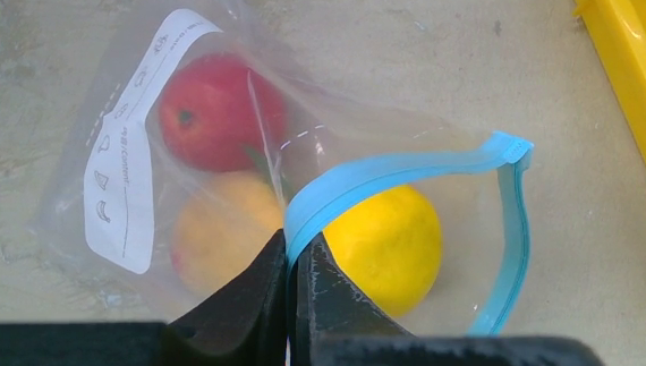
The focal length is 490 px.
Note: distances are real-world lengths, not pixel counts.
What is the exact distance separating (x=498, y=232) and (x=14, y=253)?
346 millimetres

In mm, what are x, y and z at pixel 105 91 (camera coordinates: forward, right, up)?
(365, -165, 70)

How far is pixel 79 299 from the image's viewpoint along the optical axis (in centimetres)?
35.2

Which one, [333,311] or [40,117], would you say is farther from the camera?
[40,117]

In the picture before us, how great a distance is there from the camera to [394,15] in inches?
13.36

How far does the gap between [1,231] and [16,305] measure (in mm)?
56

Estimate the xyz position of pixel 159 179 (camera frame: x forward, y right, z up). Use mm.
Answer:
(318, -107, 3)

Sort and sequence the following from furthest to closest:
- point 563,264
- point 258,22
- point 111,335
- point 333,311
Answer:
1. point 258,22
2. point 563,264
3. point 333,311
4. point 111,335

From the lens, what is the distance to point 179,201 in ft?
1.037

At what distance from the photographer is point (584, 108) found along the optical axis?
1.033ft

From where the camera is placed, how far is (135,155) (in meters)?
0.321

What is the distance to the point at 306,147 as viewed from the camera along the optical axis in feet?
1.064

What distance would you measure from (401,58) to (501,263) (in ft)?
0.499

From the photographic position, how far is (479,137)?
32.3 centimetres

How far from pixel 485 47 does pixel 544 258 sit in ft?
0.477

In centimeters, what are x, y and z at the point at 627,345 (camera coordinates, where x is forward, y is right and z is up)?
(29.8, 18.5, -9.8)

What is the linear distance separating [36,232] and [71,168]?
0.176ft

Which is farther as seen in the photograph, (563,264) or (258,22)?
(258,22)

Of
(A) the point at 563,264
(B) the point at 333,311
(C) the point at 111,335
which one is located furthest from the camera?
(A) the point at 563,264

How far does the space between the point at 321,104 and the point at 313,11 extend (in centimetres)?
7.1

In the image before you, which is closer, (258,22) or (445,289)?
(445,289)

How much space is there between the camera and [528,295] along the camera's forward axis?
0.309 metres

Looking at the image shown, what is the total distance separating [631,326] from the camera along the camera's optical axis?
299 mm
